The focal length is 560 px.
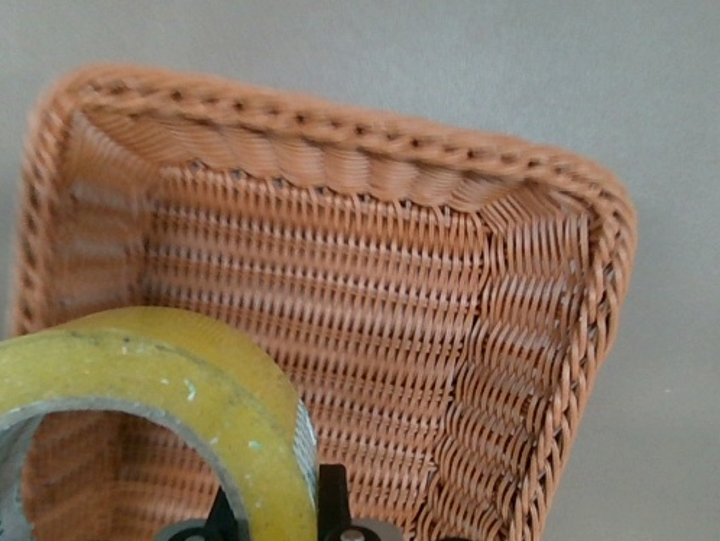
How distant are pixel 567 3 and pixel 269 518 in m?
0.259

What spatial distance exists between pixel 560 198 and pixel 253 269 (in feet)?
0.474

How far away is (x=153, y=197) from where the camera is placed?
10.63 inches

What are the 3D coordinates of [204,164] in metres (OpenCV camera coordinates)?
(-0.075, -0.051, 0.266)

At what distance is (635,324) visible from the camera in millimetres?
298

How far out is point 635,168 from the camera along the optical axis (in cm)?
28.4

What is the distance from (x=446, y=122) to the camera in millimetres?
275

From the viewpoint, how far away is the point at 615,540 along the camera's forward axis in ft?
1.051

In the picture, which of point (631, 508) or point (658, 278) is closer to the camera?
point (658, 278)

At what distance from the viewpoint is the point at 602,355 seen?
23.4cm

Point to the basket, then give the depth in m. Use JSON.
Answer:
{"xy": [435, 304], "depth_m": 0.285}

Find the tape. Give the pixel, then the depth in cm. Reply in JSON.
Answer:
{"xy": [132, 391], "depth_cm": 11.7}

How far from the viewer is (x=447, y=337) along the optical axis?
0.289 meters

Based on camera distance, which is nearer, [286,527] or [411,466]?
[286,527]

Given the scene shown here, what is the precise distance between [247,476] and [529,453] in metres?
0.166

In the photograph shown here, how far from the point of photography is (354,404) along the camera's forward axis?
0.296 metres

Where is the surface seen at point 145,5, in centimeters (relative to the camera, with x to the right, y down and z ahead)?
(-10.0, -12.4, 25.8)

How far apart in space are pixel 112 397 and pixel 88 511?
207 millimetres

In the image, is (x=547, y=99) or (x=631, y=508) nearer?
(x=547, y=99)
